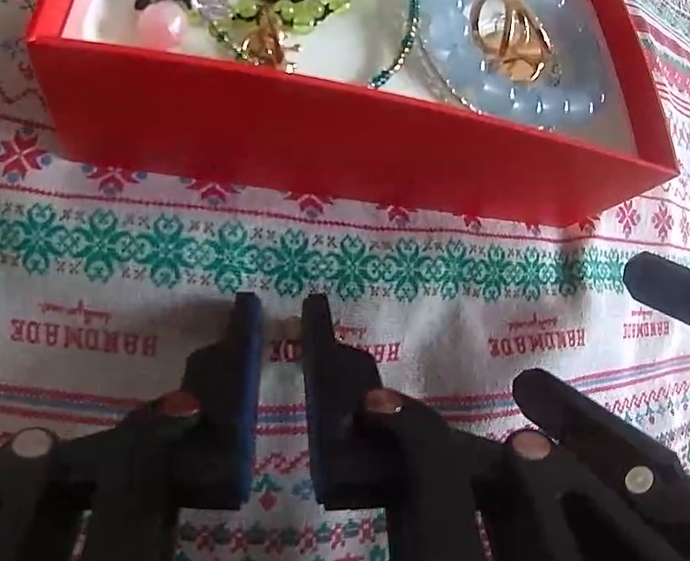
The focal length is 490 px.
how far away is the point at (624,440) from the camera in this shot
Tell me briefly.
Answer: Approximately 3.7 in.
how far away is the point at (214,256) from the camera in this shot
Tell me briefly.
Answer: Approximately 4.8 in.
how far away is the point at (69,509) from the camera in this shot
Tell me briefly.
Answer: Approximately 2.5 in.
